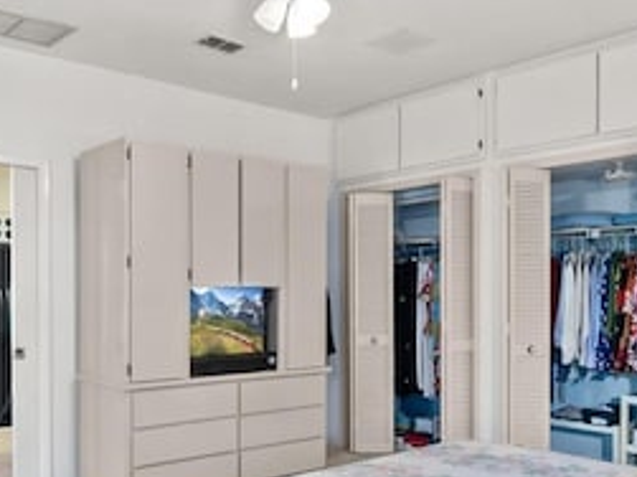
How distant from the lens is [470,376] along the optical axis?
5086mm

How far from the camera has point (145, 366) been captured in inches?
162

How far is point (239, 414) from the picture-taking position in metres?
4.53

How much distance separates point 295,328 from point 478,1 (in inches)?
92.1

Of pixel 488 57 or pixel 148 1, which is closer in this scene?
pixel 148 1

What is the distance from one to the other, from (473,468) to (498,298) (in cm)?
227

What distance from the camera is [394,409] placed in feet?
18.8

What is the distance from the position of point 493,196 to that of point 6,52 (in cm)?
323

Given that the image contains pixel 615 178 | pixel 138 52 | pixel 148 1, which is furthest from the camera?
pixel 615 178

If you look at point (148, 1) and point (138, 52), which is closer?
point (148, 1)

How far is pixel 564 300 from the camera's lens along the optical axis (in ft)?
16.8

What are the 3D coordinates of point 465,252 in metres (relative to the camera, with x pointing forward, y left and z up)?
(5.21, -1.03, -0.12)

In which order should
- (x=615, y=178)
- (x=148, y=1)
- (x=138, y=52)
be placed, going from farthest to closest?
(x=615, y=178) > (x=138, y=52) > (x=148, y=1)

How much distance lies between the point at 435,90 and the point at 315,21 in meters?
2.45

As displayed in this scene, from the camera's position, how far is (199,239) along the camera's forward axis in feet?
14.6

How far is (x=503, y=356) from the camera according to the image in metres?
4.82

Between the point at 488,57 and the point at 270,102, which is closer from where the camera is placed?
the point at 488,57

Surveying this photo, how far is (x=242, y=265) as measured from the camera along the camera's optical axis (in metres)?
4.67

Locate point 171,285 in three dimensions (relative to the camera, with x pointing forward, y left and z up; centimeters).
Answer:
(429, 91, -30)

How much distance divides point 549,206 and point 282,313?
196 centimetres

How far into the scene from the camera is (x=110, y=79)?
482 cm

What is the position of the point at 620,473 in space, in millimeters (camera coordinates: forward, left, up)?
(2673, -1119, -887)

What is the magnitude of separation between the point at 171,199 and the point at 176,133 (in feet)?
3.23
